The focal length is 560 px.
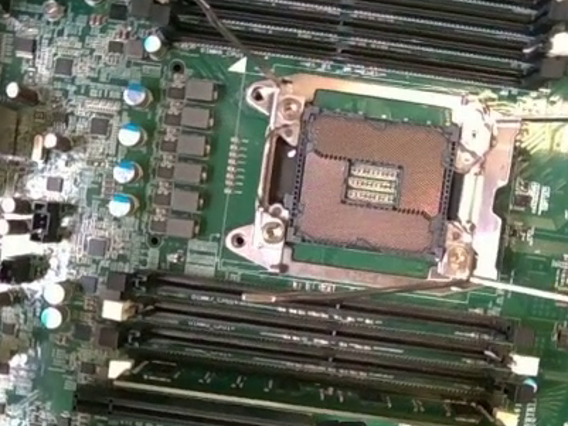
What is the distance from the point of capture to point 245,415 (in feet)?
0.676

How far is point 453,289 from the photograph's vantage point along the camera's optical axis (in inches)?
8.26

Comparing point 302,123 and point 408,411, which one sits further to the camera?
point 302,123

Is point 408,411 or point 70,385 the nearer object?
point 408,411

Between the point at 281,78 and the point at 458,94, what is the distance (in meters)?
0.068

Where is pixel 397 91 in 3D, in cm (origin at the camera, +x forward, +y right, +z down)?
(21.3, 4.3, -4.6)

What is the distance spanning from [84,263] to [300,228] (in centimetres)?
8.5

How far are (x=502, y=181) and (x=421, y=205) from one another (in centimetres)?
3.0

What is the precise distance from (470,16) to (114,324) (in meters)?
0.177

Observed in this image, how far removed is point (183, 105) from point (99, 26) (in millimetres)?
44

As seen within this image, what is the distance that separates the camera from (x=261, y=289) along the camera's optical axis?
0.211 m

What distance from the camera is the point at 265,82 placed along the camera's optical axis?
0.699ft

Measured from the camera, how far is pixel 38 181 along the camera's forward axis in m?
0.217

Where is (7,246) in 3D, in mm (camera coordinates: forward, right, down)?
(216, -106, 13)

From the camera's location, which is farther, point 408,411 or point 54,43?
point 54,43

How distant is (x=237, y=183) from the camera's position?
0.703ft

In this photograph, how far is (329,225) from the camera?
21.1cm

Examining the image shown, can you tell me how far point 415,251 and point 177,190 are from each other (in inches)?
3.64

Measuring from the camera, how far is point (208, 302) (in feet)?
0.704

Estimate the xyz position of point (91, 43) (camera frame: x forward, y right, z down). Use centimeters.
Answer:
(21.7, -7.4, -6.5)

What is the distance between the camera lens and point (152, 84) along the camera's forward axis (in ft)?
0.709
